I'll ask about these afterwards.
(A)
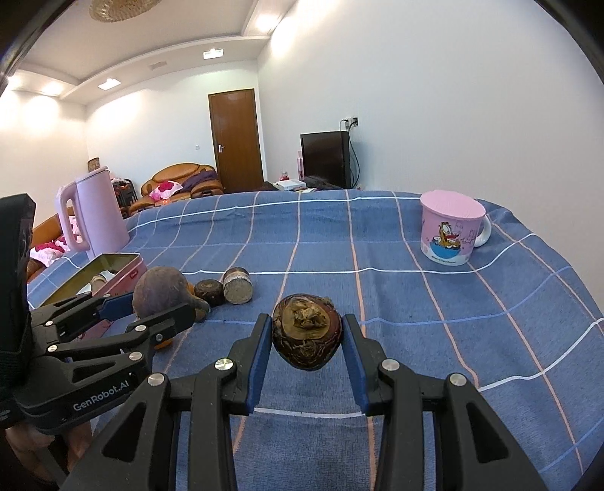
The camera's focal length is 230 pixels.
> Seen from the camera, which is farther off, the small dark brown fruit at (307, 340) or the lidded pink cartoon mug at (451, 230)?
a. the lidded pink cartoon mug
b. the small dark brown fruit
a. the lidded pink cartoon mug
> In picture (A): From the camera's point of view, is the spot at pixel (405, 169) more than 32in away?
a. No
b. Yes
b. Yes
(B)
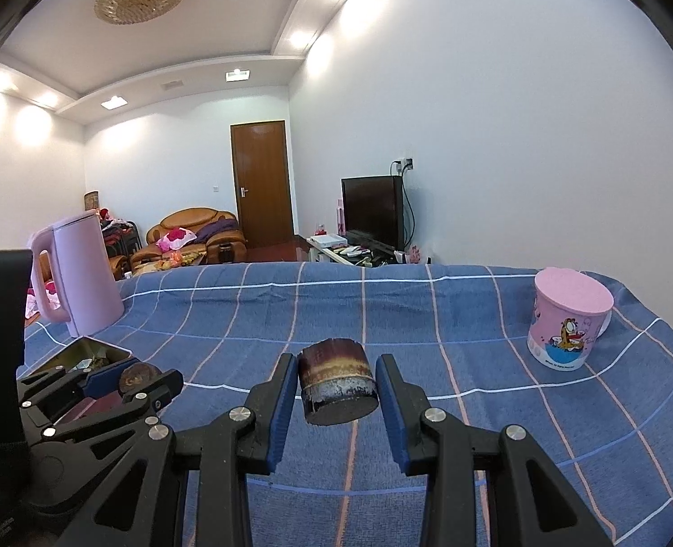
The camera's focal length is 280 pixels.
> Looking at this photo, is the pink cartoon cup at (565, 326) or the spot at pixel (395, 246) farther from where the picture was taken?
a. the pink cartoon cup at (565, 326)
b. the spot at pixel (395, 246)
b. the spot at pixel (395, 246)
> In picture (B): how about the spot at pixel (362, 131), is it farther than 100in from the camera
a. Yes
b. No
b. No
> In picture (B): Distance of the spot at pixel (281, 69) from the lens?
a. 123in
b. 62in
a. 123in
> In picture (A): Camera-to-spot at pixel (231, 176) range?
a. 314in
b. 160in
b. 160in
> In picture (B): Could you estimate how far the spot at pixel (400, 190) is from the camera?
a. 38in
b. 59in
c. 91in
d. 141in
b. 59in
